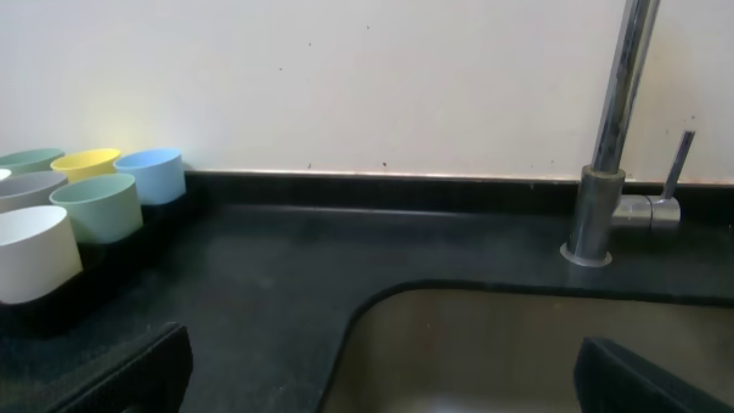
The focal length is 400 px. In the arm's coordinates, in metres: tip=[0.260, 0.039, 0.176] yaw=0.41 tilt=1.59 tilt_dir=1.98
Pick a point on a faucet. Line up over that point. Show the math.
Faucet: pixel (605, 209)
Going straight down, the gripper lands: below the image
Error right in the image ~ 0.193 m
Error up in the image ~ 0.259 m
Image right, in the arm's axes = (cos(yaw), sin(yaw)) = (cos(0.41), sin(0.41)) = (0.917, 0.399)
Image up, in the arm's axes = (-sin(yaw), cos(yaw)) = (-0.399, 0.917)
Move = error right * image right + error up * image up = 0.193 * (0.917, 0.399) + 0.259 * (-0.399, 0.917) = (0.074, 0.315) m
Goal = tip + move = (0.260, 0.039) + (0.074, 0.315) = (0.334, 0.354) m
Length of the move = sqrt(0.074**2 + 0.315**2) = 0.324 m
Lined up before the move (within 0.02 m)? 0.324 >= 0.02, so no
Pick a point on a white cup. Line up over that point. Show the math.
White cup: pixel (39, 250)
Going straight down, the gripper lands: below the image
Error right in the image ~ -0.297 m
Error up in the image ~ 0.198 m
Image right, in the arm's axes = (cos(yaw), sin(yaw)) = (cos(0.41), sin(0.41)) = (0.917, 0.399)
Image up, in the arm's axes = (-sin(yaw), cos(yaw)) = (-0.399, 0.917)
Move = error right * image right + error up * image up = -0.297 * (0.917, 0.399) + 0.198 * (-0.399, 0.917) = (-0.351, 0.063) m
Goal = tip + move = (0.260, 0.039) + (-0.351, 0.063) = (-0.091, 0.102) m
Length of the move = sqrt((-0.351)**2 + 0.063**2) = 0.357 m
Lined up before the move (within 0.02 m)? 0.357 >= 0.02, so no
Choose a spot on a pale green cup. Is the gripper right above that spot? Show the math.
Pale green cup: pixel (99, 199)
Going straight down, the gripper lands: below the image
Error right in the image ~ -0.290 m
Error up in the image ~ 0.269 m
Image right, in the arm's axes = (cos(yaw), sin(yaw)) = (cos(0.41), sin(0.41)) = (0.917, 0.399)
Image up, in the arm's axes = (-sin(yaw), cos(yaw)) = (-0.399, 0.917)
Move = error right * image right + error up * image up = -0.290 * (0.917, 0.399) + 0.269 * (-0.399, 0.917) = (-0.373, 0.131) m
Goal = tip + move = (0.260, 0.039) + (-0.373, 0.131) = (-0.113, 0.170) m
Length of the move = sqrt((-0.373)**2 + 0.131**2) = 0.395 m
Lined up (within 0.02 m)? 0.395 >= 0.02, so no
